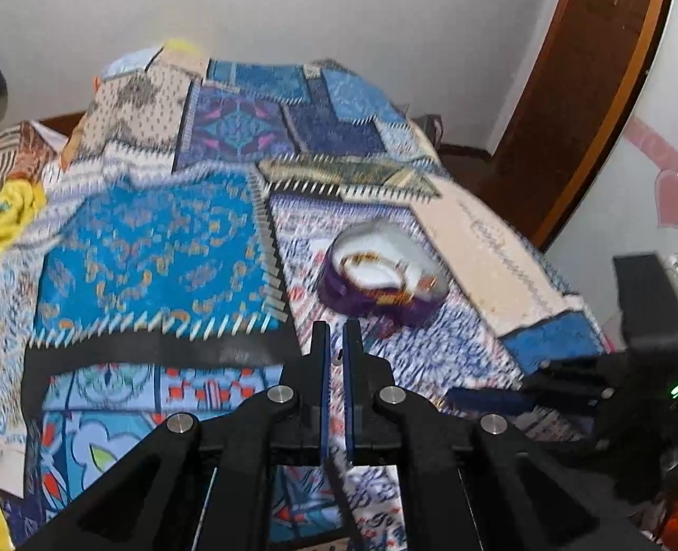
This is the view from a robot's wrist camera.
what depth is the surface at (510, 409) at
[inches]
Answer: The surface at (510, 409) sits about 6.6 inches away.
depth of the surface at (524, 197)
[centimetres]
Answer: I'd say 181.1 centimetres.
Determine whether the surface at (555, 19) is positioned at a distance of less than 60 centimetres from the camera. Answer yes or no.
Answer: no
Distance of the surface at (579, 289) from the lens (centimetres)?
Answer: Roughly 105.7 centimetres.
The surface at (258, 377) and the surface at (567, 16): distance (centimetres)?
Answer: About 234.0 centimetres apart.
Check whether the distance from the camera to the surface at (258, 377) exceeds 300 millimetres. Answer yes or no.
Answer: no
